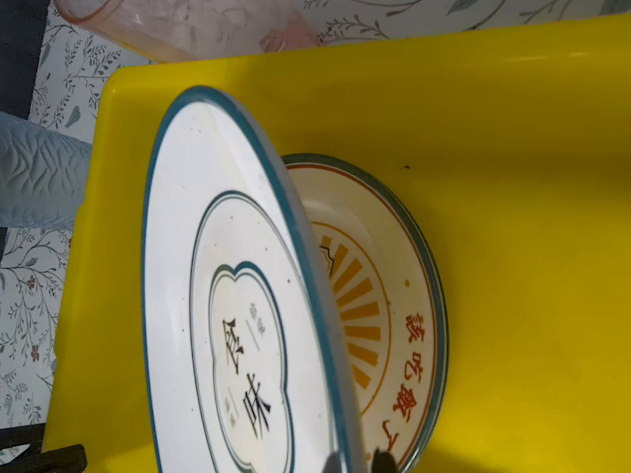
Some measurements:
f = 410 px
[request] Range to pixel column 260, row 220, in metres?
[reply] I'd say 0.130 m.
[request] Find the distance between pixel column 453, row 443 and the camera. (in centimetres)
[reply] Maybe 20.5 cm.
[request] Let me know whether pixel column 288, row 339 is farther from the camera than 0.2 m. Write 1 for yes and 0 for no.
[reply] 0
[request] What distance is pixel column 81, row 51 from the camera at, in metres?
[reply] Somewhere near 0.497 m.
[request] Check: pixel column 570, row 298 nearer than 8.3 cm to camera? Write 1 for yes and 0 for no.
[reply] 0
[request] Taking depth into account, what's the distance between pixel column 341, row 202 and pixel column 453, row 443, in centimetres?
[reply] About 13.7 cm.
